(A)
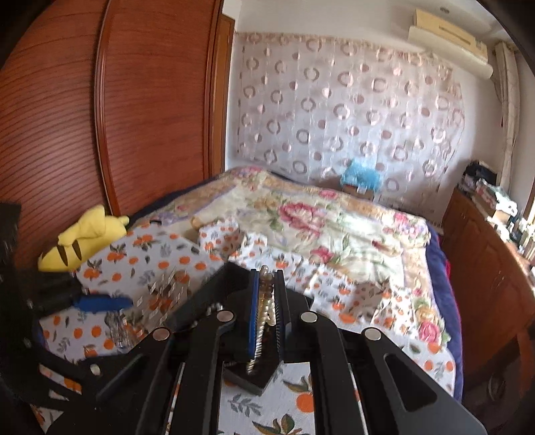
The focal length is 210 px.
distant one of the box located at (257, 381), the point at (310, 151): the point at (310, 151)
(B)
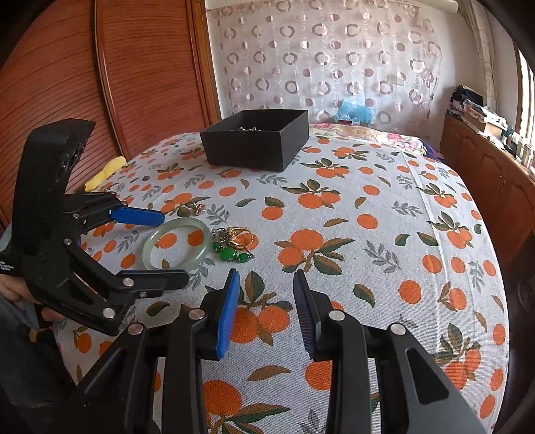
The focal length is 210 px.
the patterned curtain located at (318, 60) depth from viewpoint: 145.4 centimeters
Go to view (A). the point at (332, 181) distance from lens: 194.9 centimeters
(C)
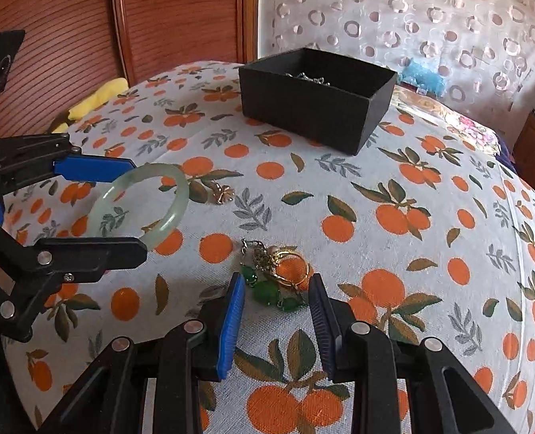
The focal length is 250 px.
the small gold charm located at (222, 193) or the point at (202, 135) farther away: the point at (202, 135)
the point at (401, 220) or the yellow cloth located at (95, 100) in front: the point at (401, 220)
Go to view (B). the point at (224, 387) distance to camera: 9.4 centimeters
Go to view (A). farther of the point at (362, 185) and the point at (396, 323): the point at (362, 185)
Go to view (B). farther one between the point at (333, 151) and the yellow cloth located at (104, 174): the yellow cloth located at (104, 174)
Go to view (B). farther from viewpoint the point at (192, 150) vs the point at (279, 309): the point at (192, 150)
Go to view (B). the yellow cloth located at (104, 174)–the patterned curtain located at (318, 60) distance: 198.0 centimeters
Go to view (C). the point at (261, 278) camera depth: 13.1 centimeters
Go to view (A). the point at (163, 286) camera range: 29.1 centimeters
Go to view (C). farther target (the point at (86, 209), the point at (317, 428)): the point at (86, 209)
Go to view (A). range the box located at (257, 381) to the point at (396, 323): 58.9 centimeters
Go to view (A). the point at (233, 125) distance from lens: 207.1 centimeters
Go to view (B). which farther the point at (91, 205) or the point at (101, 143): the point at (101, 143)
